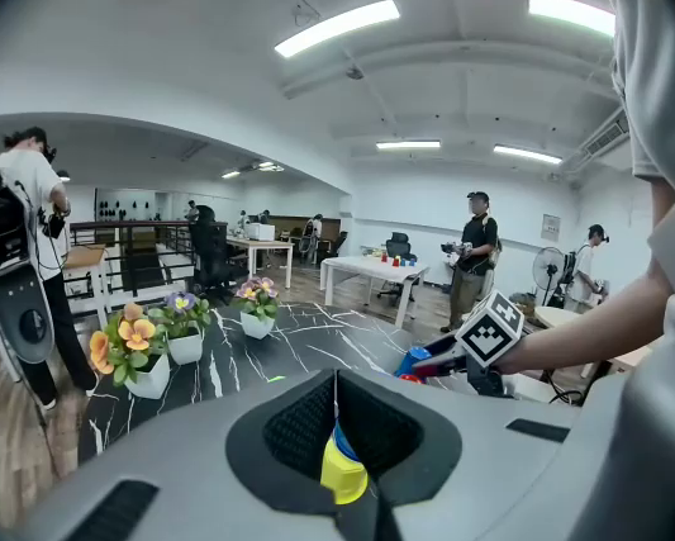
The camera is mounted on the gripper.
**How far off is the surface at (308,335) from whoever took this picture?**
~0.51 m

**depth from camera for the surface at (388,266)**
~1.79 m

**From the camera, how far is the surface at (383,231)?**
~4.63 m

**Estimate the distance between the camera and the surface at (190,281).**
~1.92 m

